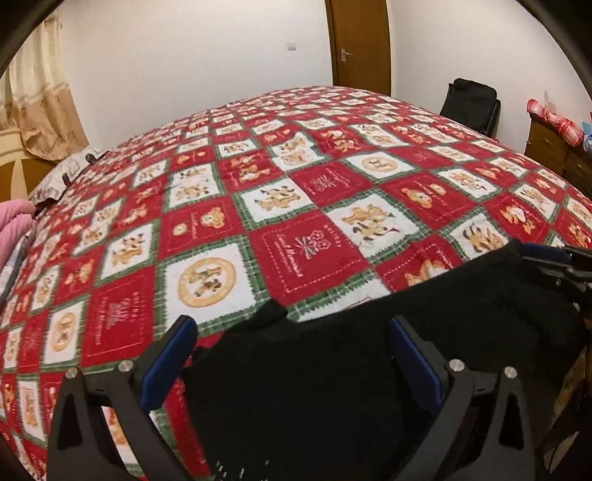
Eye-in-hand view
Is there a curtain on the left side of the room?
Yes, a light-coloured curtain hangs on the left.
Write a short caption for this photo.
Gripper handling black fabric in a bedroom
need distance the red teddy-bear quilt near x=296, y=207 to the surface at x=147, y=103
about 217.6cm
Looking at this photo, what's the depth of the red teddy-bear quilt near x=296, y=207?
about 24.9cm
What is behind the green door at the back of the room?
The door is brown, and it's closed.
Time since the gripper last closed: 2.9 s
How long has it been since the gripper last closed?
2.9 s
